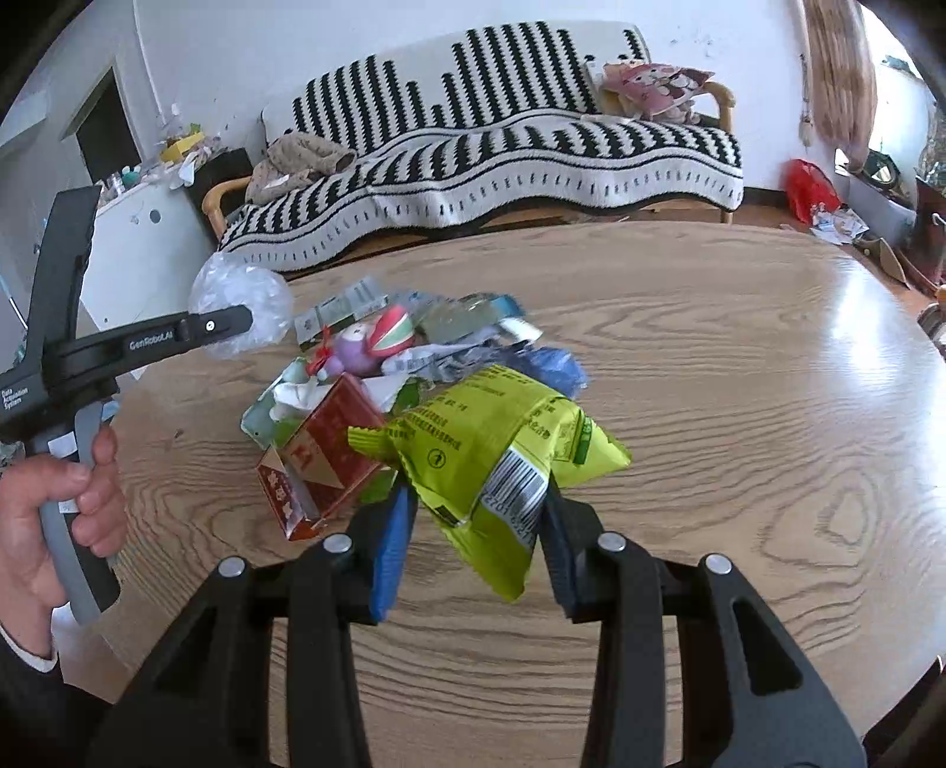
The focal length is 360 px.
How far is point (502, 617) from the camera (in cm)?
14.3
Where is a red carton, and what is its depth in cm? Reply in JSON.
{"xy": [313, 478], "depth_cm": 17.8}
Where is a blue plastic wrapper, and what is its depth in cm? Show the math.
Position in the image: (553, 366)
Edges: (514, 346), (587, 383)
Apparent size = √((587 − 514)² + (383 − 346)²) = 82 px
Real size ≈ 4.8 cm
Distance = focal length × real size ÷ apparent size = 360 × 4.8 ÷ 82 = 21.1 cm
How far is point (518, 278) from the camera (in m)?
0.333
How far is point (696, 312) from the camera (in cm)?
25.3
